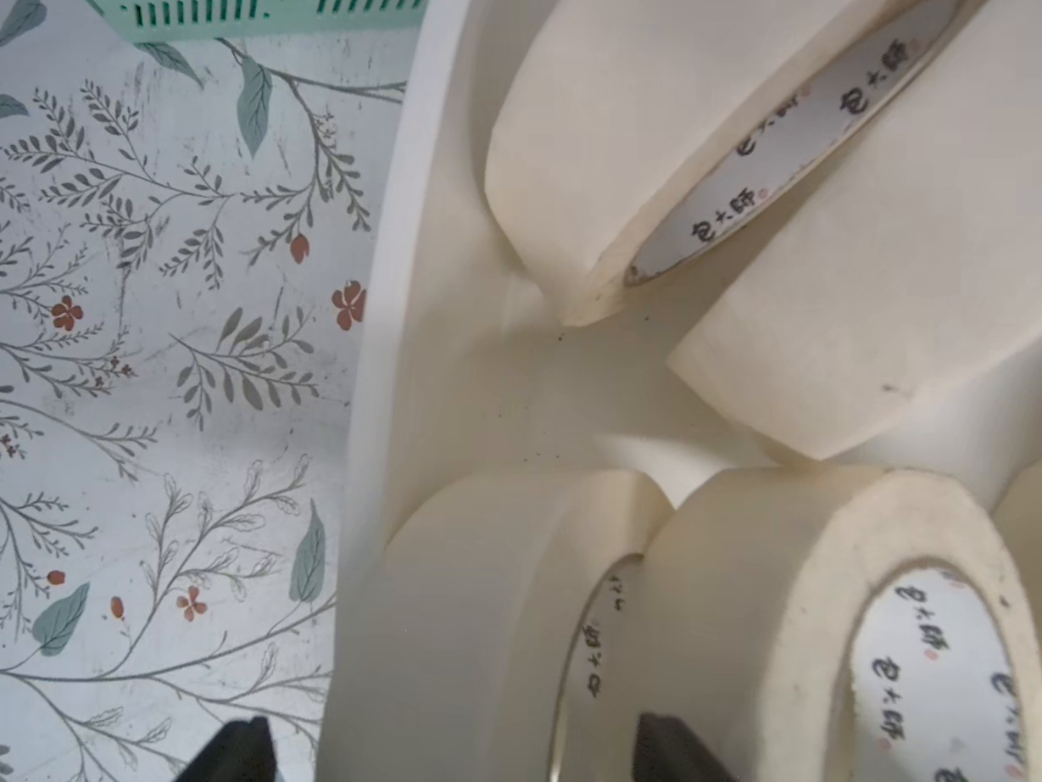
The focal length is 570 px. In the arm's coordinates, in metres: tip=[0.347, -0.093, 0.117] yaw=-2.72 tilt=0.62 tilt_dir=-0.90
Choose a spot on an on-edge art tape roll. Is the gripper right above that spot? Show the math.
On-edge art tape roll: pixel (452, 665)
Spot straight below the gripper: (445, 745)
Error right in the picture: about 0.002 m
Error up in the picture: about 0.013 m
Picture right, in the arm's axes = (cos(yaw), sin(yaw)) = (cos(-2.72), sin(-2.72)) = (-0.912, -0.409)
Picture up, in the arm's axes = (-sin(yaw), cos(yaw)) = (0.409, -0.912)
Move = error right * picture right + error up * picture up = 0.002 * (-0.912, -0.409) + 0.013 * (0.409, -0.912) = (0.003, -0.013) m
New position = tip + move = (0.347, -0.093) + (0.003, -0.013) = (0.350, -0.106) m
Distance to move = sqrt(0.003^2 + (-0.013)^2) = 0.013 m
Lined up (within 0.02 m)? 0.013 < 0.02, so yes
